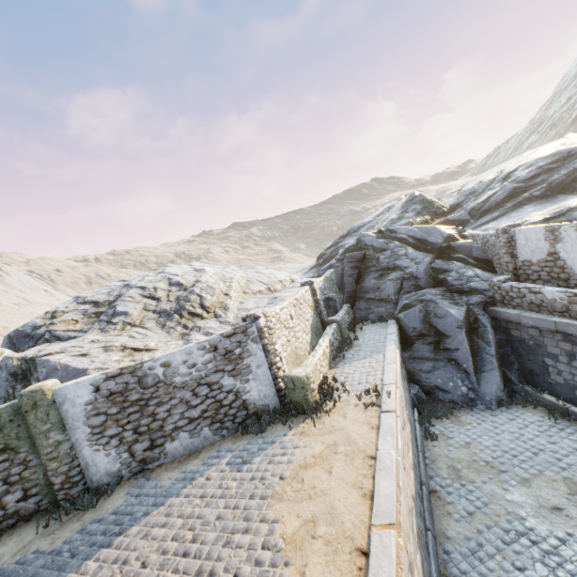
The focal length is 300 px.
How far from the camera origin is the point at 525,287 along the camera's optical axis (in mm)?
11272

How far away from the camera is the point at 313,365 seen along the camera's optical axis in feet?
32.9

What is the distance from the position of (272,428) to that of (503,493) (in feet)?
21.5

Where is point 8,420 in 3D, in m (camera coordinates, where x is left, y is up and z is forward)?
(7.03, -3.33, 7.53)

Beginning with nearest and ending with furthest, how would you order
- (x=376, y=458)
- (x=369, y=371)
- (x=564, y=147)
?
(x=376, y=458)
(x=369, y=371)
(x=564, y=147)

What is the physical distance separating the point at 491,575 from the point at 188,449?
774 cm

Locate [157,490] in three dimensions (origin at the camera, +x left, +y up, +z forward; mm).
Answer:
(3225, -4971, 7351)

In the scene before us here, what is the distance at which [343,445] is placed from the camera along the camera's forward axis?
273 inches

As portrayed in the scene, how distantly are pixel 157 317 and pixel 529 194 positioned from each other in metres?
23.5

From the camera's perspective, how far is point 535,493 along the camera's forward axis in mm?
7890

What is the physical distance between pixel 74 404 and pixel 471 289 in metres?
15.2

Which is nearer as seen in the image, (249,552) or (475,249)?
(249,552)

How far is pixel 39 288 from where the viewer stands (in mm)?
64021

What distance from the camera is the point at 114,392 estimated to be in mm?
8128

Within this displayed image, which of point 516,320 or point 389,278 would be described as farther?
point 389,278

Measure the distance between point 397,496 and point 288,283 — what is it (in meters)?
18.0

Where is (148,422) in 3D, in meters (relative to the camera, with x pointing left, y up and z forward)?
(3.89, -3.74, 8.34)

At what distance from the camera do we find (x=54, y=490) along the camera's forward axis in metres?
7.72

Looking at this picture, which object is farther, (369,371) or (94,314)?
(94,314)

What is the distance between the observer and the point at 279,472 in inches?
263

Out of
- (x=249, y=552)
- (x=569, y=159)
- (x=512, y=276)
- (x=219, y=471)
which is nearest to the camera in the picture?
(x=249, y=552)

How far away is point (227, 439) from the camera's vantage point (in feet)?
28.6

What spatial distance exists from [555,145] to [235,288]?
25.5 meters
